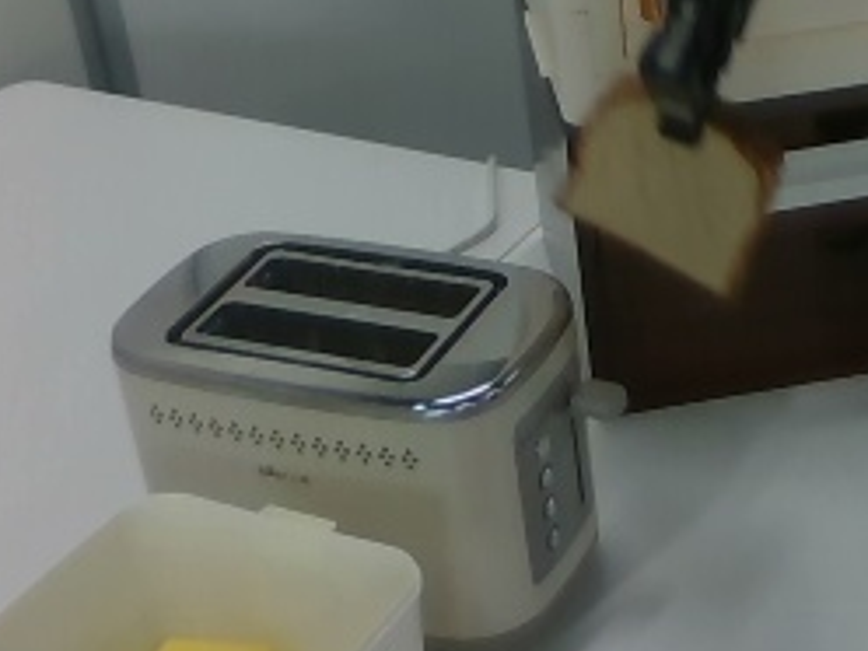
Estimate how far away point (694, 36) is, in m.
1.031
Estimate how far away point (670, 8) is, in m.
1.009
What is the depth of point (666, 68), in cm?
100.7
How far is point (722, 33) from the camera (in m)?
1.036
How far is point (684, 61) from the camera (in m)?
1.008
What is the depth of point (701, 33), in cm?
101.8
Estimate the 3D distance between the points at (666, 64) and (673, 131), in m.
0.091
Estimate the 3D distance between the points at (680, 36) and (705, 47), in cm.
3.6
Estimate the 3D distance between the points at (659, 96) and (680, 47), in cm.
5.2
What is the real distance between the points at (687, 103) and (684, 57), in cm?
3.7
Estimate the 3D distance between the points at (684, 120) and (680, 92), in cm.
5.7
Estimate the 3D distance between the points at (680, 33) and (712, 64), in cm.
4.7
